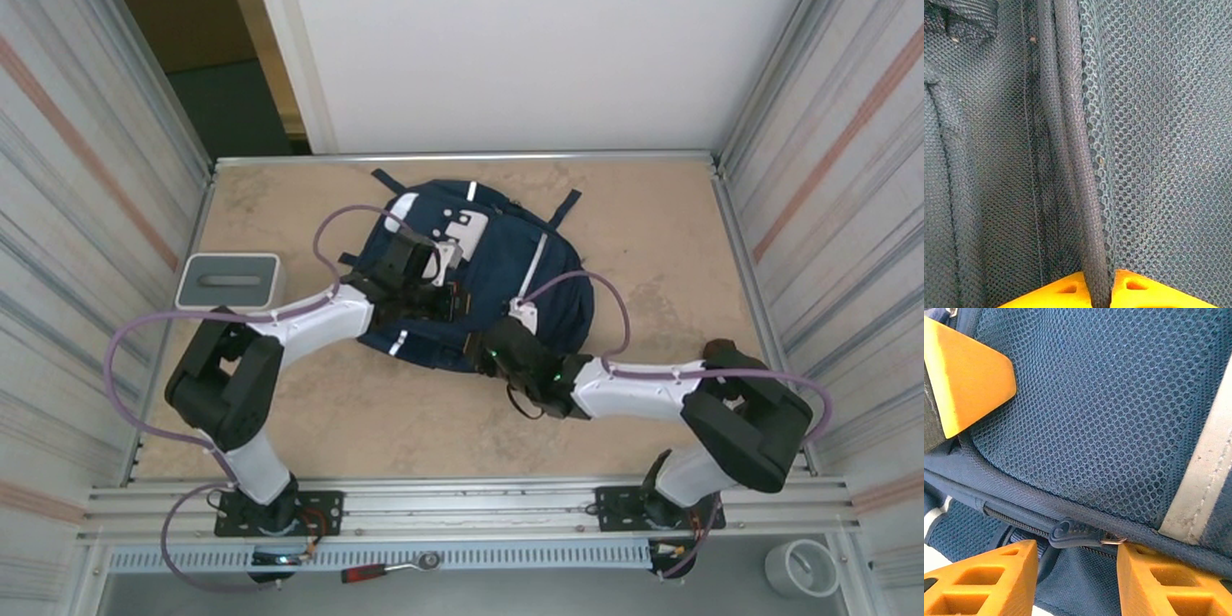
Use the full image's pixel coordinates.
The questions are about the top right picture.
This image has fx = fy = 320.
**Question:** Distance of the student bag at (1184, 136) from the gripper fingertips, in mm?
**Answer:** 51

